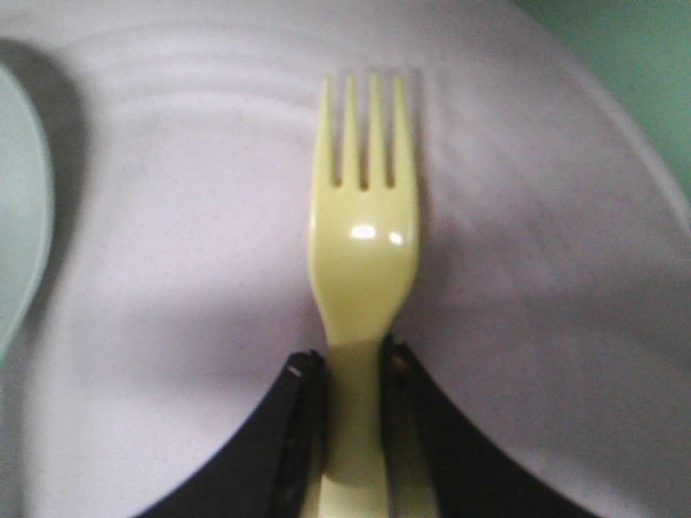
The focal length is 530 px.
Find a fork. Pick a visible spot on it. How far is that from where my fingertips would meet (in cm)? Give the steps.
Where the fingertips would meet: at (355, 392), depth: about 11.7 cm
Fork: at (363, 218), depth: about 11.4 cm
Ahead = object depth - fingertip depth = 11.4 - 11.7 = -0.3 cm
Right of the fingertips: about 0.2 cm
Down from the fingertips: about -3.8 cm
Distance = sqrt(ahead^2 + right^2 + down^2) = sqrt((-0.3)^2 + 0.2^2 + (-3.8)^2) = 3.8 cm
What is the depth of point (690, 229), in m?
0.114
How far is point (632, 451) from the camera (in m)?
0.115
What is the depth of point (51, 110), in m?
0.131
